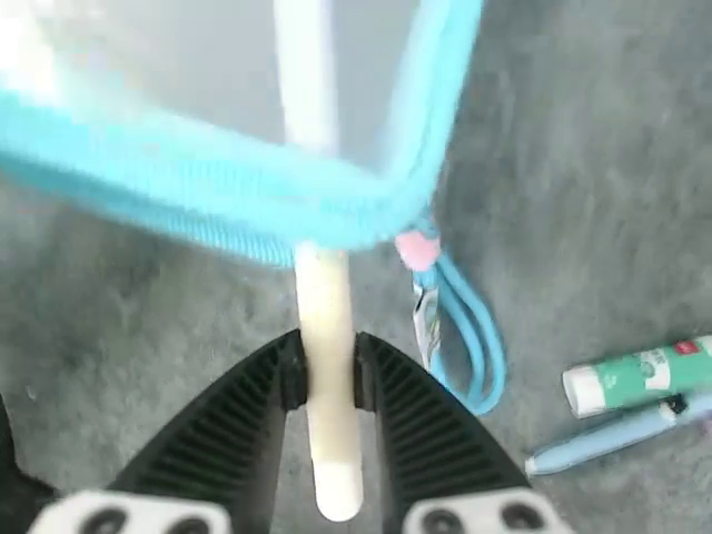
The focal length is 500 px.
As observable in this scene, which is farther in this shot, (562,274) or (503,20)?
(562,274)

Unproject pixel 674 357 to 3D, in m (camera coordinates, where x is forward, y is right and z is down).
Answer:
(0.220, 0.134, 0.039)

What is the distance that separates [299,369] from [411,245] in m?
0.095

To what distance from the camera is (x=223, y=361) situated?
234mm

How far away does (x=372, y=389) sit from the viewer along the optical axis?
11.8cm

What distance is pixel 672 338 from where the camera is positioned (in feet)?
0.754

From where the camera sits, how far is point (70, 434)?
0.815 ft

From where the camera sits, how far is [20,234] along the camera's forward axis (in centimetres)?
21.4

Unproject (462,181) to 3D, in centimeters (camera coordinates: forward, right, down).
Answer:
(20.5, 3.9, -3.5)

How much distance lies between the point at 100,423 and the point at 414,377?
201 millimetres

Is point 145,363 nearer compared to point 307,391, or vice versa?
point 307,391

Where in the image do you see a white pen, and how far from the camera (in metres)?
[324,302], 0.123 metres

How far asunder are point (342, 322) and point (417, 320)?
0.349 ft

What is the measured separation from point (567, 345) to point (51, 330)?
236mm

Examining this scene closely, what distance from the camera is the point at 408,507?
0.080 meters

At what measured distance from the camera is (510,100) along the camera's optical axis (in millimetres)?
194

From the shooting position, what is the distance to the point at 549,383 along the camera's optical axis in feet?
0.782

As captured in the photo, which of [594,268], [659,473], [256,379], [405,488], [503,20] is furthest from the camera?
[659,473]
